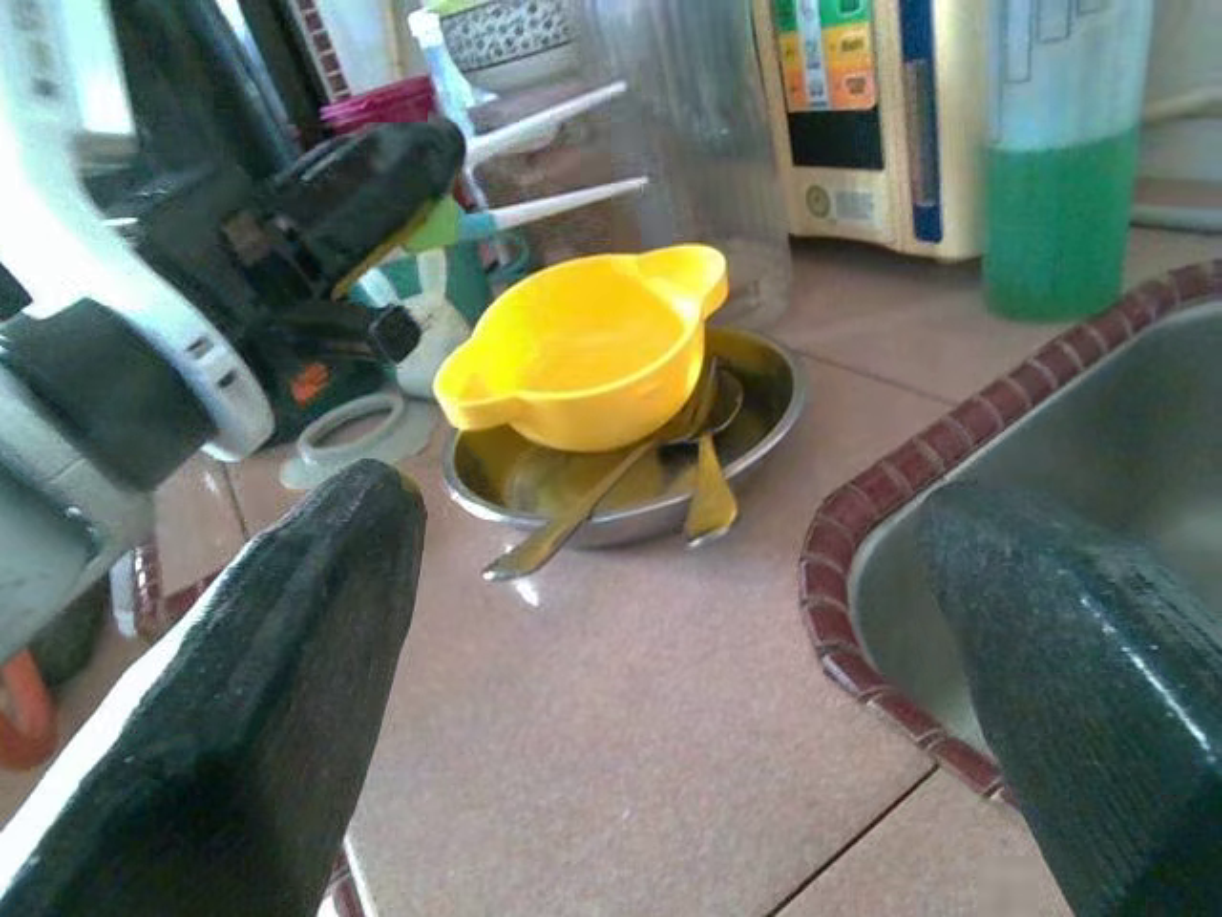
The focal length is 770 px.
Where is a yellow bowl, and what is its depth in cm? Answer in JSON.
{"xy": [583, 358], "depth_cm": 35.9}
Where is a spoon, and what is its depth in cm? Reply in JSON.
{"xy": [537, 549], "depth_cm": 26.7}
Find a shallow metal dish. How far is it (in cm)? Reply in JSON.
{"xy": [503, 478], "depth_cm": 33.9}
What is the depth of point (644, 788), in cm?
21.5
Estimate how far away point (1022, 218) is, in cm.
34.3
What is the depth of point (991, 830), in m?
0.181
